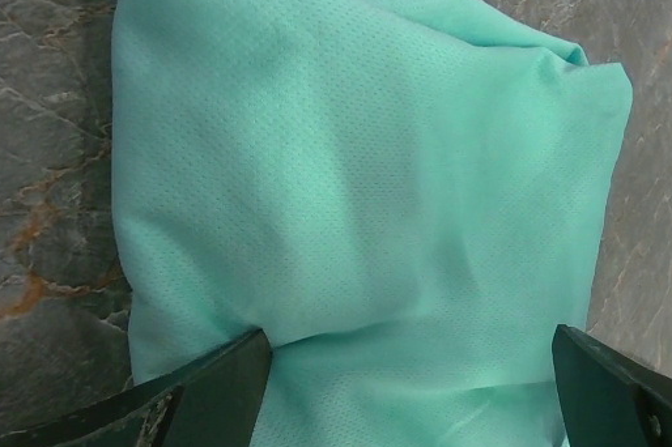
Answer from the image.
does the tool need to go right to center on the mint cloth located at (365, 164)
no
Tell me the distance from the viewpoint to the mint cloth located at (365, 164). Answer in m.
0.135 meters
